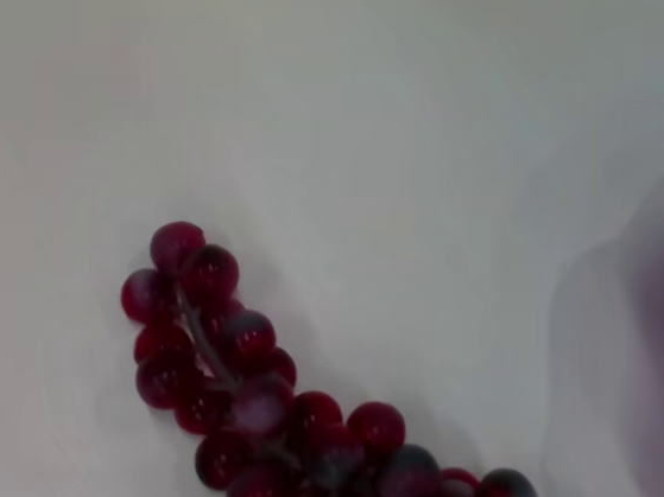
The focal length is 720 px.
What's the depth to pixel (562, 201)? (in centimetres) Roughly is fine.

27 cm

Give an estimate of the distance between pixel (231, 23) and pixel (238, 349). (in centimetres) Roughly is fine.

13 cm

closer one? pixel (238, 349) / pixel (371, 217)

Pixel (238, 349)

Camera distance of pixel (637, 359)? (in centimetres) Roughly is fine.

25 cm

